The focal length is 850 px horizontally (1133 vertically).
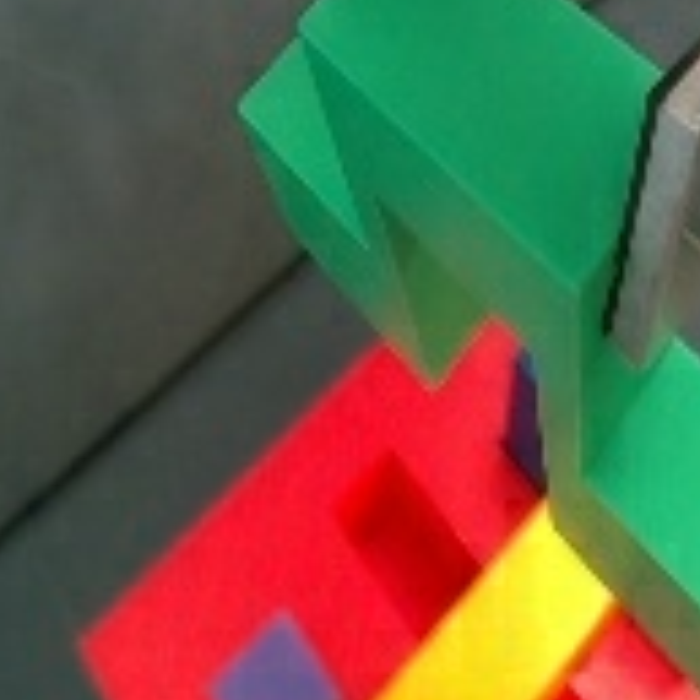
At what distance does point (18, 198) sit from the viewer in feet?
1.352

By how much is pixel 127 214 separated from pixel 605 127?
1.101 ft

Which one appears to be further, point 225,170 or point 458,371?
point 225,170

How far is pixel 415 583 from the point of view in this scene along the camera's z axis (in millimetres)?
380

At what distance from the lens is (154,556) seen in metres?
0.415

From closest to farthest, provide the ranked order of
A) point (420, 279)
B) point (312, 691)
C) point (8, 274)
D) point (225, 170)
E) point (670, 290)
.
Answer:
point (670, 290) < point (420, 279) < point (312, 691) < point (8, 274) < point (225, 170)

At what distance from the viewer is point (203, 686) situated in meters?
0.330

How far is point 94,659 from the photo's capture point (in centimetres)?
34.0

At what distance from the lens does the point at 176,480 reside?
43.0 cm

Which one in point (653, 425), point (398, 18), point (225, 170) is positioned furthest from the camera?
point (225, 170)

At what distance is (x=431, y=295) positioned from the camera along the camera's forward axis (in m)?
0.213

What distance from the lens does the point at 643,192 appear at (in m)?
0.117

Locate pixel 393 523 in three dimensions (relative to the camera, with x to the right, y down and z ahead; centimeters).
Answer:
(2.1, 6.0, 39.1)

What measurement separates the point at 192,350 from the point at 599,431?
31.4 cm

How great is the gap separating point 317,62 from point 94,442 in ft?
1.031

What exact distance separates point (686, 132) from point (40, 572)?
0.378 metres

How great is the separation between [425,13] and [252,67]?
0.314m

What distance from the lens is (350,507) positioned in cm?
36.5

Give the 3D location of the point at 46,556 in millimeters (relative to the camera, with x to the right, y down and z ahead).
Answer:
(-143, 73, 421)

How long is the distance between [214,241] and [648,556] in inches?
12.59

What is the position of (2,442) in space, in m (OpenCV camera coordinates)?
(-0.162, 0.032, 0.419)

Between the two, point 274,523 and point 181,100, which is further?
point 181,100

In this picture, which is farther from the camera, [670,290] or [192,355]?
[192,355]
